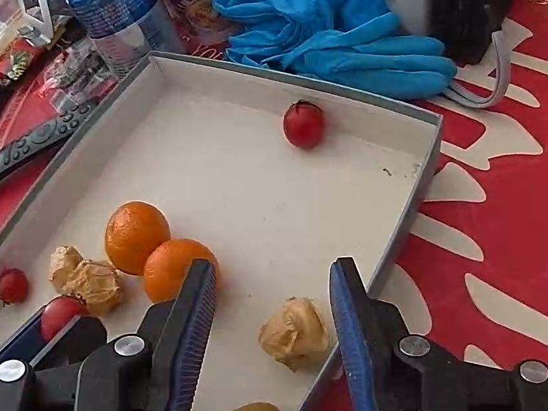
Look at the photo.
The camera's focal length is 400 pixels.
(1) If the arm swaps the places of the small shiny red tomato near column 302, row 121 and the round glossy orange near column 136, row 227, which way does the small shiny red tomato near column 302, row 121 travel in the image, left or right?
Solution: left
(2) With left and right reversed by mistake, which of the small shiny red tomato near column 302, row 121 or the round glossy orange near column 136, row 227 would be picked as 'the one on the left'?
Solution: the small shiny red tomato
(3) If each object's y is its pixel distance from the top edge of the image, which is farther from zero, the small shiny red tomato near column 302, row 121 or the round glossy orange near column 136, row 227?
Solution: the round glossy orange
